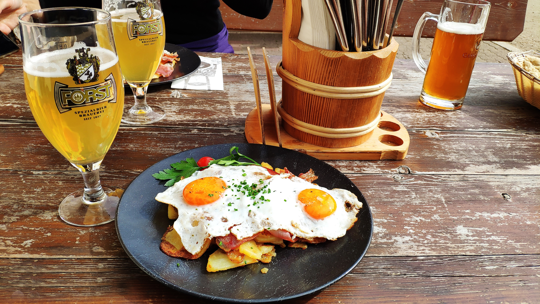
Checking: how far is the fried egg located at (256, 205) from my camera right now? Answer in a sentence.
Relative to the camera, the fried egg located at (256, 205) sits at a depth of 51.3 cm.
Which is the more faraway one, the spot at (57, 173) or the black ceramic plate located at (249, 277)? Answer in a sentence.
Comparing how far the spot at (57, 173) and the black ceramic plate located at (249, 277) are from the camera, the farther is the spot at (57, 173).
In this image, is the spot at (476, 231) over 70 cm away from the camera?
no
